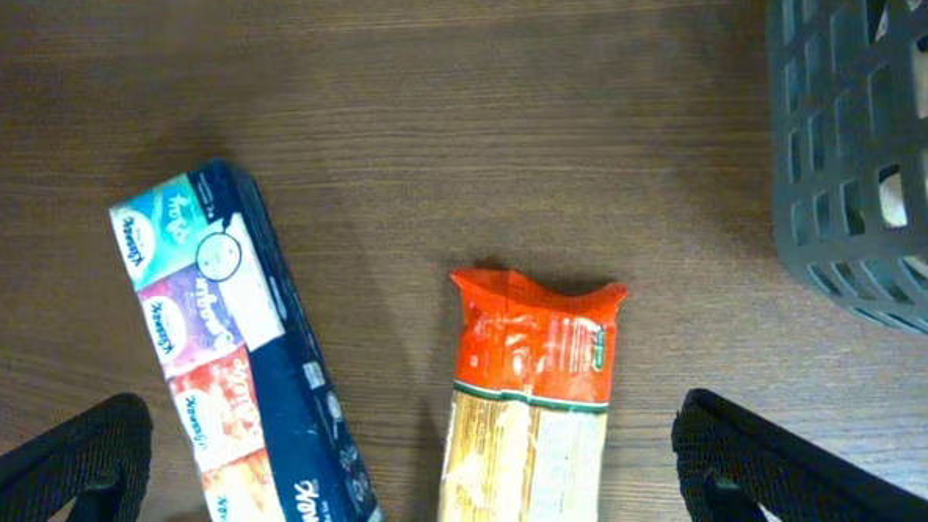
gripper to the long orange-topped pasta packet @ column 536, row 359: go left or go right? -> My answer: right.
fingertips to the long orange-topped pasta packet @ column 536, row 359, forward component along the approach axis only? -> 0.142 m in the pointing direction.
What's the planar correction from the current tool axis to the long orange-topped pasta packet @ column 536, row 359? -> Move the gripper 0.058 m right and 0.101 m down.
